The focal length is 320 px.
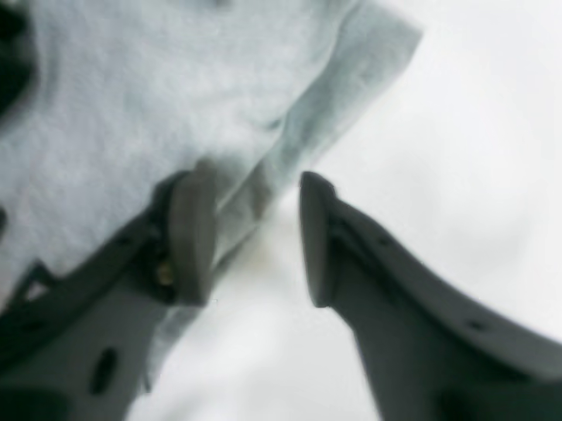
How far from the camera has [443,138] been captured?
15.9cm

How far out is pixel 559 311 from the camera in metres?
0.149

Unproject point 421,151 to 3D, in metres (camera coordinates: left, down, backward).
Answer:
(-0.066, -0.028, -0.158)

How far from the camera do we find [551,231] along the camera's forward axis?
0.154m

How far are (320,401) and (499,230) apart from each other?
114 mm

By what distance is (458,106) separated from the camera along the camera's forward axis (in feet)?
0.528

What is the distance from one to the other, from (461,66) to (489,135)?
1.43 inches

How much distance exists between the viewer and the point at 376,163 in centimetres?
15.8

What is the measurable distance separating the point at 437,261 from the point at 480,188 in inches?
1.57

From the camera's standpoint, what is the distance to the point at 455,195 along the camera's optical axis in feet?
0.514

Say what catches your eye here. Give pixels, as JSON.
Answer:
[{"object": "T-shirt", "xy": [113, 106]}]

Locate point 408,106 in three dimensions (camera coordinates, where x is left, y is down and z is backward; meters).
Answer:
(-0.061, -0.050, -0.161)

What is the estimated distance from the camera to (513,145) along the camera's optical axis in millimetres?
159

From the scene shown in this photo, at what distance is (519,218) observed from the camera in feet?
0.510

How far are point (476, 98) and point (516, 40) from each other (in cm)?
3.5
